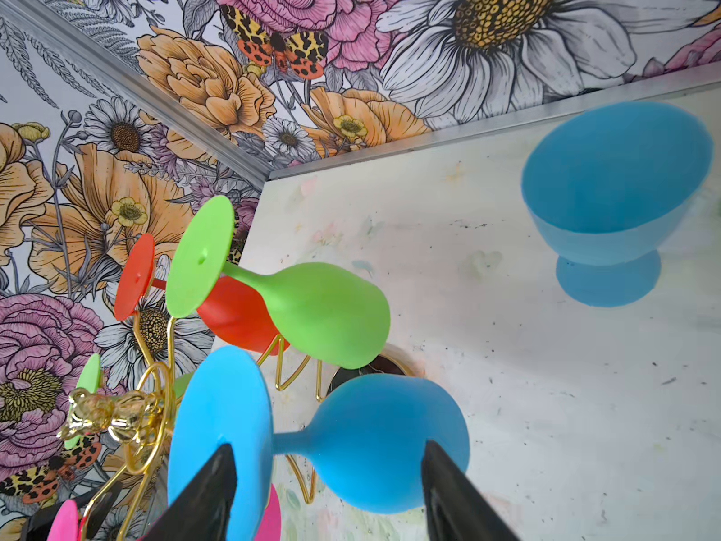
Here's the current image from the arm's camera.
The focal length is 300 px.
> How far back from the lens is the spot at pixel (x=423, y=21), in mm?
372 millimetres.
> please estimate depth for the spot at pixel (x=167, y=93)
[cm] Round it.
62 centimetres.
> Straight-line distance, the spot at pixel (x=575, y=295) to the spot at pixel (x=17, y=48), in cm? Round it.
89 centimetres.
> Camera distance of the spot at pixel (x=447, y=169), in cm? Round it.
47 centimetres.
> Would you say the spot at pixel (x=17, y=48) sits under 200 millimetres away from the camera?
No.
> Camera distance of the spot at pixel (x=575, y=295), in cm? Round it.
33 centimetres.
